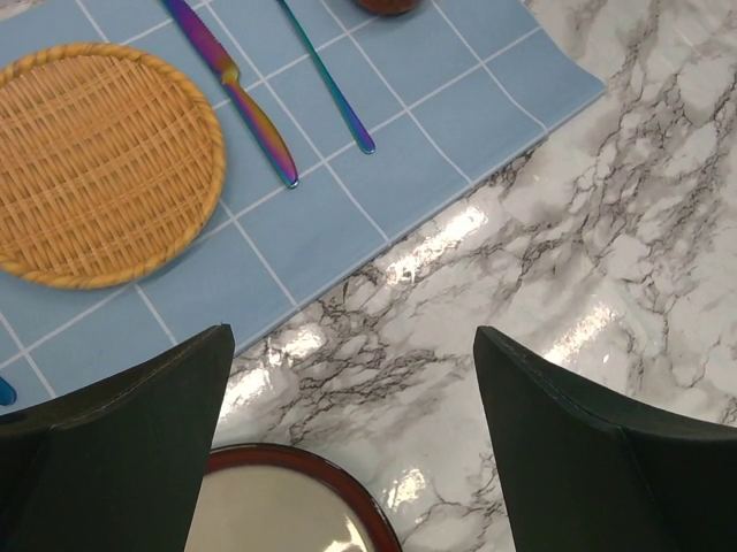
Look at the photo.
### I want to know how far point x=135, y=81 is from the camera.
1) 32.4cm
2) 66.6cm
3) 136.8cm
1

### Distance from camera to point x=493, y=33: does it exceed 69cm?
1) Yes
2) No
2

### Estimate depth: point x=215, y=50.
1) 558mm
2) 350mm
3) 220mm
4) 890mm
2

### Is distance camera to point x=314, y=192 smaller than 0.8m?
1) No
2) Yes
2

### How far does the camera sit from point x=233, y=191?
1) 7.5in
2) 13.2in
2

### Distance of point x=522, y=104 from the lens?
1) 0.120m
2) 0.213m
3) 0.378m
3

